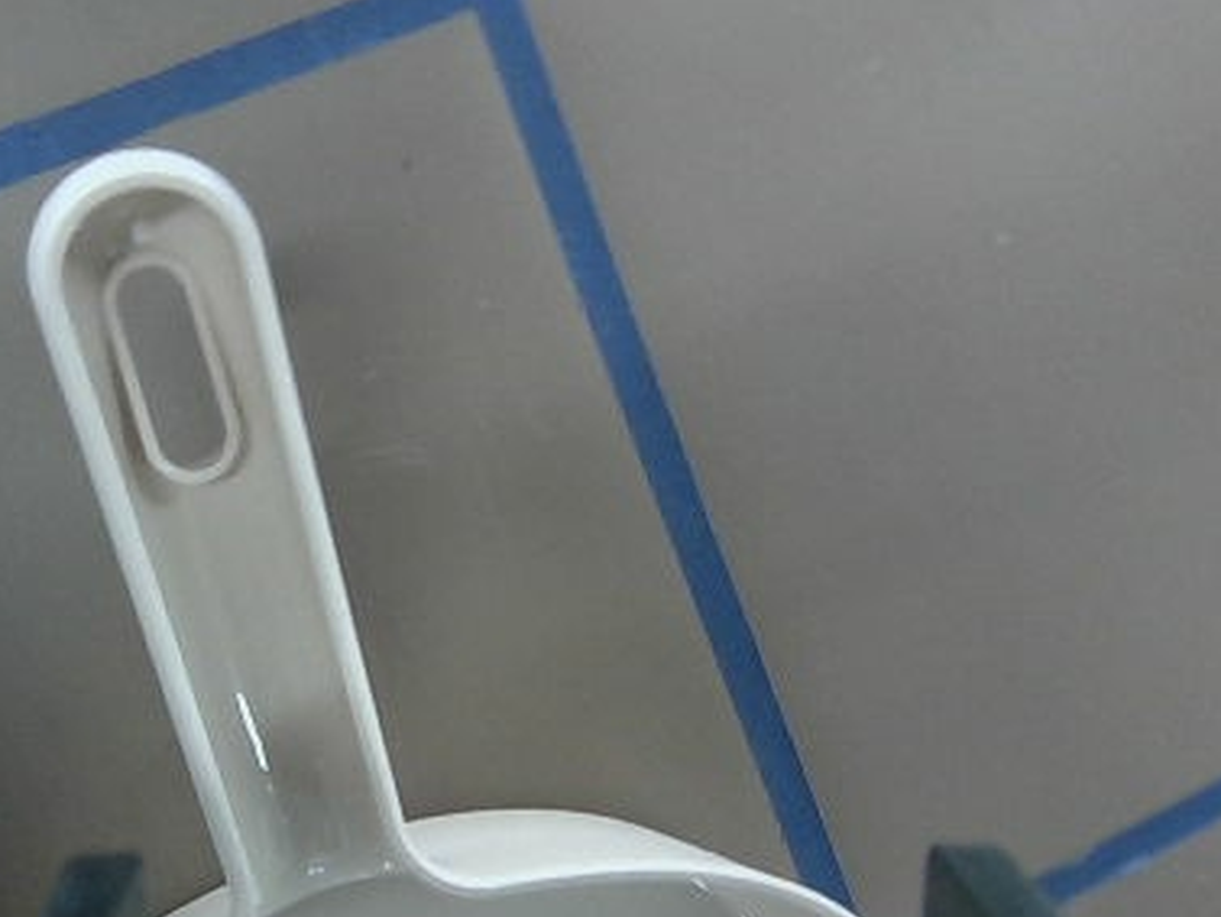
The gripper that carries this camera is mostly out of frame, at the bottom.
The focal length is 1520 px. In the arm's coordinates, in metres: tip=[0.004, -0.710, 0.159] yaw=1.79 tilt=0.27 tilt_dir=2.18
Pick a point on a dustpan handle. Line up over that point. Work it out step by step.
Dustpan handle: at (131, 251)
Spot straight below the gripper: (313, 626)
Gap right in the picture ≈ -0.033 m
Gap up in the picture ≈ 0.075 m
Picture right, in the arm's axes = (cos(yaw), sin(yaw)) = (cos(1.79), sin(1.79)) = (-0.217, 0.976)
Picture up, in the arm's axes = (-sin(yaw), cos(yaw)) = (-0.976, -0.217)
Move = gap right × picture right + gap up × picture up = -0.033 × (-0.217, 0.976) + 0.075 × (-0.976, -0.217) = (-0.066, -0.048) m
Target = tip + move = (0.004, -0.710) + (-0.066, -0.048) = (-0.062, -0.758) m
Distance to move = √((-0.066)² + (-0.048)²) = 0.082 m
Lined up before the move (within 0.02 m)? 0.082 ≥ 0.02, so no
